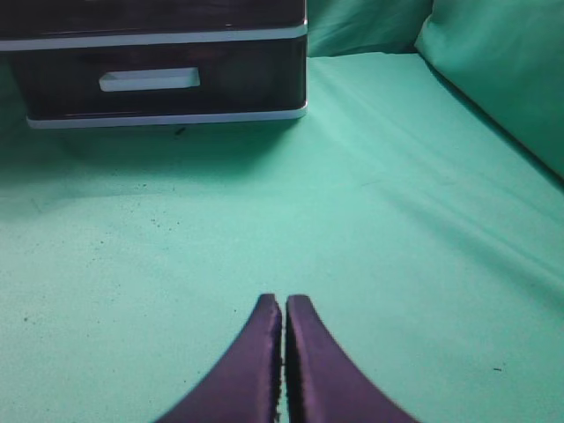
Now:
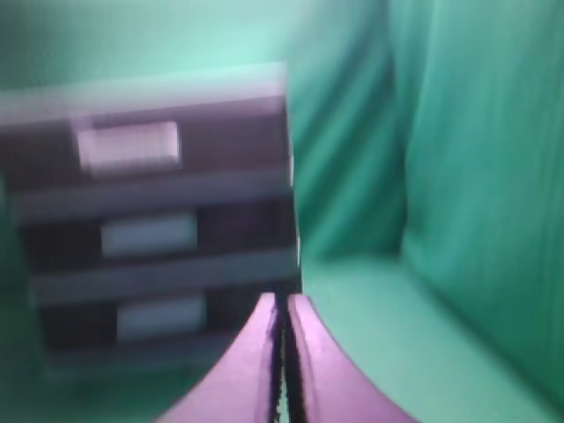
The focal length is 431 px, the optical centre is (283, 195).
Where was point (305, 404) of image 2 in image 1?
on the gripper
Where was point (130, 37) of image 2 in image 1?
out of view
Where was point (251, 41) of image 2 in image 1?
out of view
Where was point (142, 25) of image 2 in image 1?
out of view
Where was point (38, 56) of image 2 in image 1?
out of view
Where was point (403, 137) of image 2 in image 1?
out of view
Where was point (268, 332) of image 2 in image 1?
on the gripper
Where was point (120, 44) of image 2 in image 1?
out of view
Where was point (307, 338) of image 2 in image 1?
on the gripper
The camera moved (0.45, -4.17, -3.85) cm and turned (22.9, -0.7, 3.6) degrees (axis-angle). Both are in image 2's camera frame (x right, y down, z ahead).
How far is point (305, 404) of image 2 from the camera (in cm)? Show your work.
In image 1: it moves with the camera, so can't triangulate
Depth by eye ≈ 7.2 cm
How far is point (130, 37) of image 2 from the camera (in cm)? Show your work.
In image 1: out of view, so can't triangulate
Depth by eye ≈ 64.6 cm
